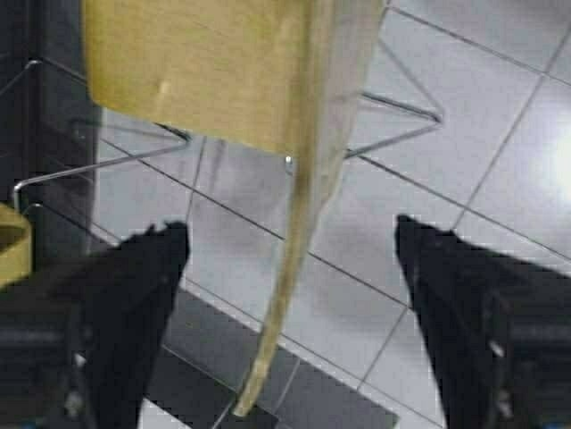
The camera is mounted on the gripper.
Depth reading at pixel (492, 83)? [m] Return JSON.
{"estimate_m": 0.96}
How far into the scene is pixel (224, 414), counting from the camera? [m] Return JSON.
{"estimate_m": 1.55}
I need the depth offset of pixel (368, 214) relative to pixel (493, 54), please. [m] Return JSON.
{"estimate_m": 0.25}
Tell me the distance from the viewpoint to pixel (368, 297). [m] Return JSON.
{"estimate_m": 1.28}
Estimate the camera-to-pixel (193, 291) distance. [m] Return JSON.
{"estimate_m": 1.50}
